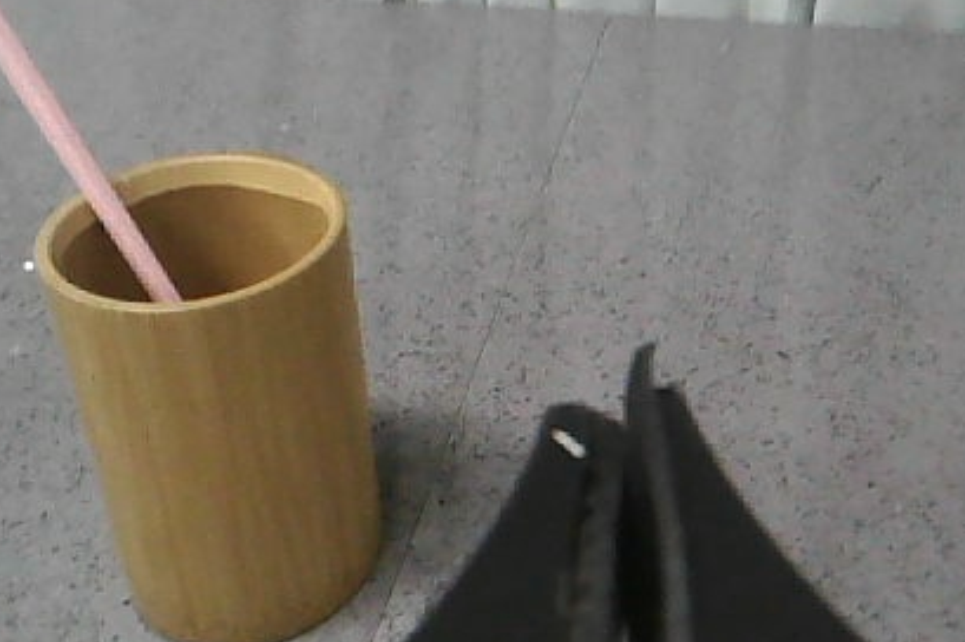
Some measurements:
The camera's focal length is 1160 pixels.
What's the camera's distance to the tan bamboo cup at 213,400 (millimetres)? 308
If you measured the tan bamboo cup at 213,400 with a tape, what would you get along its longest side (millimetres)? 149
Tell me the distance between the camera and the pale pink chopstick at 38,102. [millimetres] 323
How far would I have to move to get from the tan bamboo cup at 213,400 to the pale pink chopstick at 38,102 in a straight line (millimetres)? 96
